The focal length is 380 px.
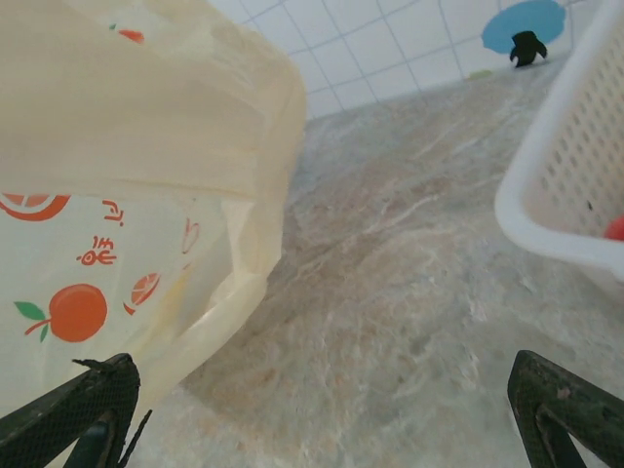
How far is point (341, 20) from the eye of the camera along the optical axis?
0.55 metres

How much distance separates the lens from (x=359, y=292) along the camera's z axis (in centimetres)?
36.3

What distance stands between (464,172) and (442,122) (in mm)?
108

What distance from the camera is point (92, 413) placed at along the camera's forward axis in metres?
0.08

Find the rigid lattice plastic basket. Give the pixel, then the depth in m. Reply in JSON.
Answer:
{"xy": [556, 166], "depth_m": 0.215}

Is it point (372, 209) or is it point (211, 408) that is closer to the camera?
point (211, 408)

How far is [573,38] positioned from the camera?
0.43 meters

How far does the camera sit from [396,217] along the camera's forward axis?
0.40 m

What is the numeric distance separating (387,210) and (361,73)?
0.990 feet

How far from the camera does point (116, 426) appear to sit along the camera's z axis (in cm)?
8.6

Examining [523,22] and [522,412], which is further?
[523,22]

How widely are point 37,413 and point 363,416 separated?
253mm

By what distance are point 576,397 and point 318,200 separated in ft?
1.47

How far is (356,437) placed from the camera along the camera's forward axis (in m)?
0.27

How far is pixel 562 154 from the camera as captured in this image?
0.22 m

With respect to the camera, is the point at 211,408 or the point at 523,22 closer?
the point at 211,408

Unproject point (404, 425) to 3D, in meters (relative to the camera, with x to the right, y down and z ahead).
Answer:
(0.060, 0.131, 0.259)

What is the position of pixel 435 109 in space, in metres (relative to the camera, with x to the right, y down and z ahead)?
(0.156, -0.162, 0.494)
